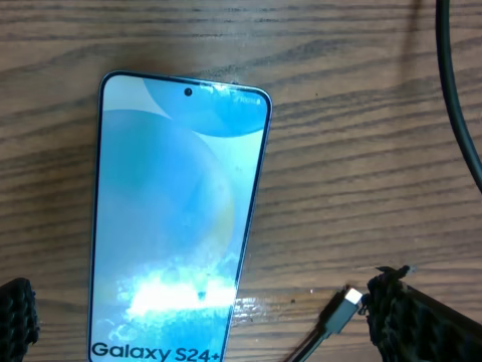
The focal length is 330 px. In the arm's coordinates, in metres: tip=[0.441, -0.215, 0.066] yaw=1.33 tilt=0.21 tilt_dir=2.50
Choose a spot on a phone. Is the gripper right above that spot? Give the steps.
Phone: at (184, 126)
Going straight down, the gripper lands at: (179, 218)
Gap right in the picture ≈ 0.002 m
Gap up in the picture ≈ 0.044 m
Picture right, in the arm's axes = (cos(yaw), sin(yaw)) = (cos(1.33), sin(1.33)) = (0.238, 0.971)
Picture up, in the arm's axes = (-sin(yaw), cos(yaw)) = (-0.971, 0.238)
Move = gap right × picture right + gap up × picture up = 0.002 × (0.238, 0.971) + 0.044 × (-0.971, 0.238) = (-0.042, 0.012) m
Goal = tip + move = (0.441, -0.215) + (-0.042, 0.012) = (0.399, -0.203) m
Length of the move = √((-0.042)² + 0.012²) = 0.044 m
Lined up (within 0.02 m)? 0.044 ≥ 0.02, so no
